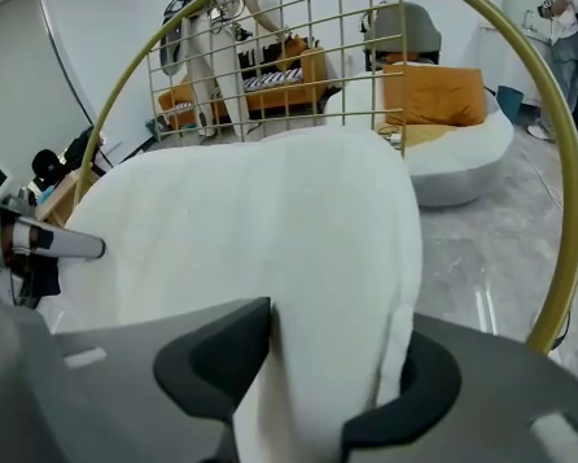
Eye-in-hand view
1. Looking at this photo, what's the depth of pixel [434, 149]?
Somewhere near 59.3 centimetres.
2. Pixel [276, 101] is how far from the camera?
About 140.2 centimetres.
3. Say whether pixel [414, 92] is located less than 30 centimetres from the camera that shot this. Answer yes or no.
No.
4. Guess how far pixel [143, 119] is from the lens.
I'd say 208.1 centimetres.
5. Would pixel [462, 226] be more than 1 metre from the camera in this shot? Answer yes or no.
No.
